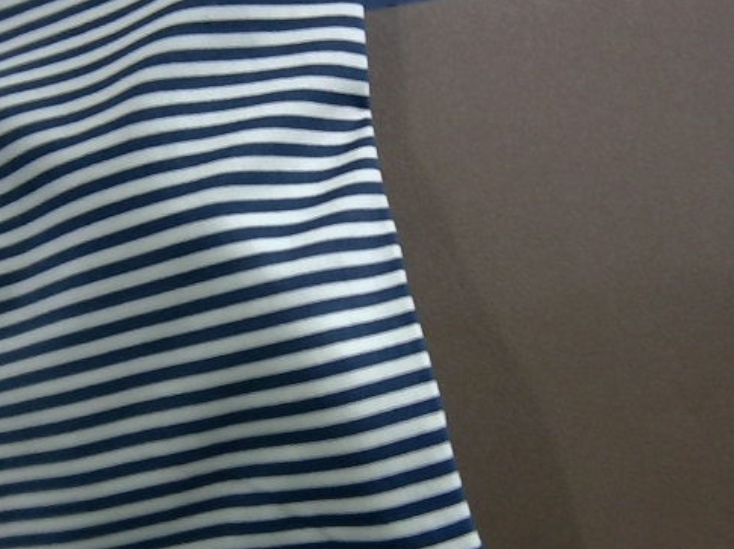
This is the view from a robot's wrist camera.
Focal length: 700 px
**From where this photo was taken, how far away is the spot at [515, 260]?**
Close to 16.8 centimetres.

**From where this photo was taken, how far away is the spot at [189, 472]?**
Close to 15.7 centimetres.

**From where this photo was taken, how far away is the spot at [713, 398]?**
Close to 16.2 centimetres.

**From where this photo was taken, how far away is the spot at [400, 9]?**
Close to 17.4 centimetres.

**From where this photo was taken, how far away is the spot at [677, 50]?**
Close to 16.8 centimetres.

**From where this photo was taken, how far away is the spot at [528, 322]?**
Close to 16.7 centimetres.

